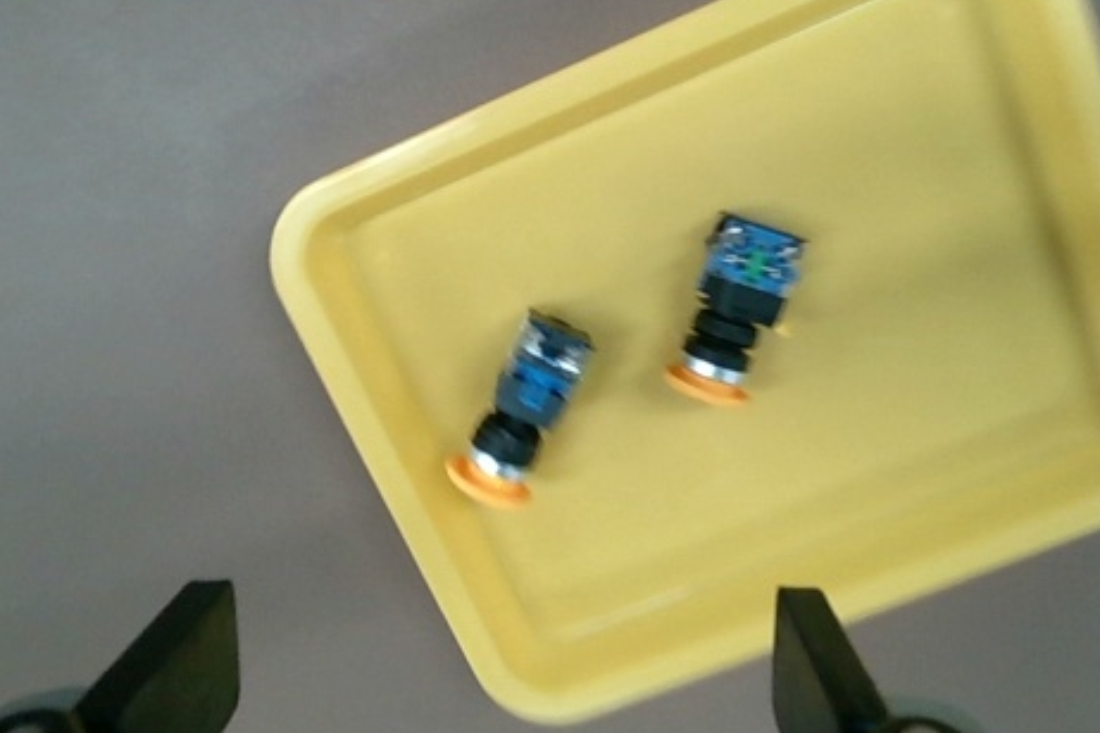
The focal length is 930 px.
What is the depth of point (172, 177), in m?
0.397
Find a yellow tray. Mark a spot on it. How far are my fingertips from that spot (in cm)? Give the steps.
Where the fingertips would meet: pixel (516, 610), depth ≈ 16.4 cm
Yellow tray: pixel (953, 34), depth ≈ 37.4 cm
Forward = object depth − fingertip depth = 37.4 − 16.4 = 21.0 cm
Right of the fingertips ≈ 16.4 cm
Down from the fingertips ≈ -15.8 cm
Distance = √(forward² + right² + down²) = √(21.0² + 16.4² + (-15.8)²) = 31.0 cm
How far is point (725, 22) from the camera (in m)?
0.349
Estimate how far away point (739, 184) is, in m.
0.390
